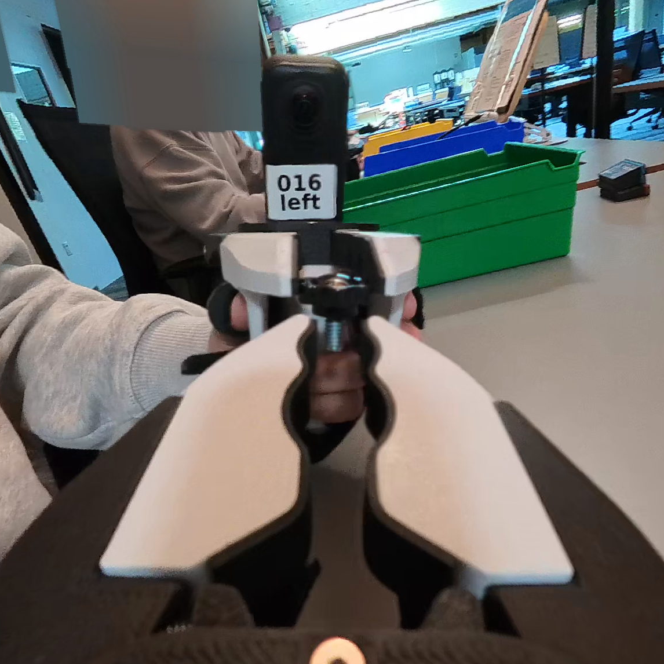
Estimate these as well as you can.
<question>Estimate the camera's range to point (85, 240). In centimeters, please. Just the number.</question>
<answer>420.7</answer>
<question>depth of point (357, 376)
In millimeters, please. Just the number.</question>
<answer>220</answer>
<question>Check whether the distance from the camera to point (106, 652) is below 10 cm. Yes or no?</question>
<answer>yes</answer>
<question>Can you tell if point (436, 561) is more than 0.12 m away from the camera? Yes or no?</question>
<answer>no</answer>
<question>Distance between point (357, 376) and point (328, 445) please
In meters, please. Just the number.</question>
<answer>0.049</answer>
